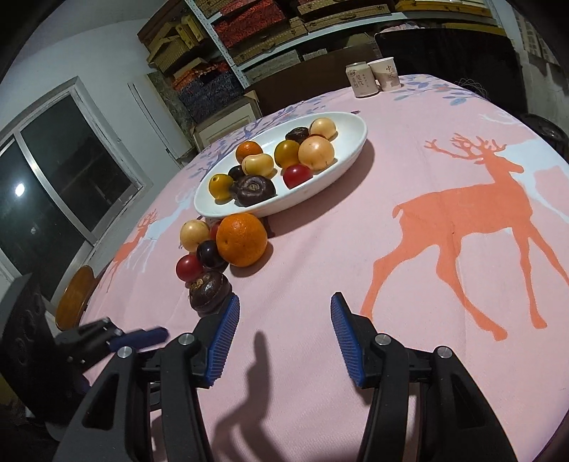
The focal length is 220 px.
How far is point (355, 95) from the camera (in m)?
0.445
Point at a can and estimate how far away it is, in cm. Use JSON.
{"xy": [360, 76], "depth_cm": 38.5}
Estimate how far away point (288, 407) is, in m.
0.099
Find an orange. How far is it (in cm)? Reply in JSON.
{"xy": [242, 235], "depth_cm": 17.6}
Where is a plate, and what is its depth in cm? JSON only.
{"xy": [352, 129], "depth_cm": 26.1}
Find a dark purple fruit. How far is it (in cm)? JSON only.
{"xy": [208, 255], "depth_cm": 20.1}
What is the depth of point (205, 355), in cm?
7.1
